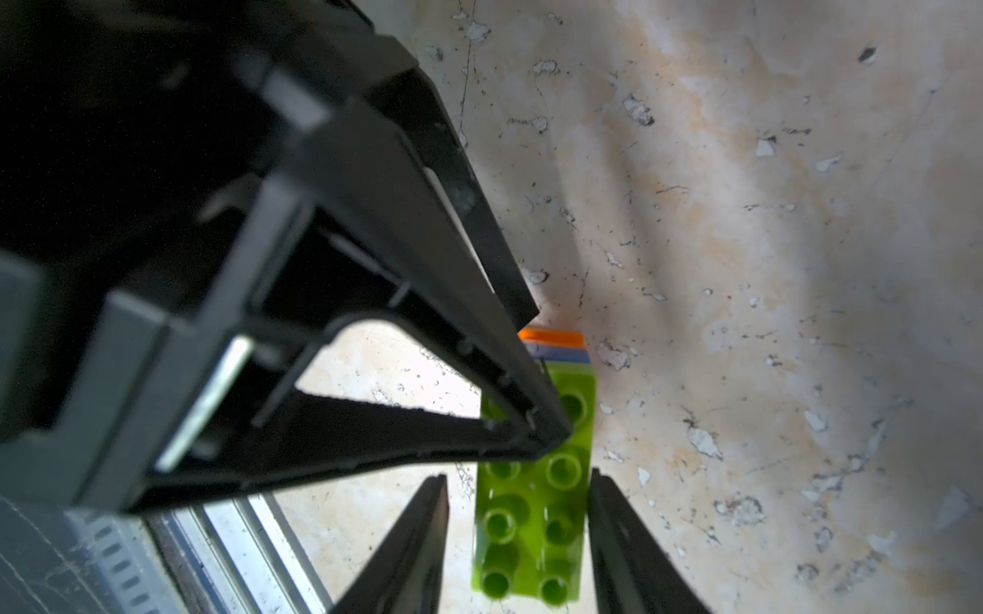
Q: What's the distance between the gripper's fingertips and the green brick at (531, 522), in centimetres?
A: 0.9 cm
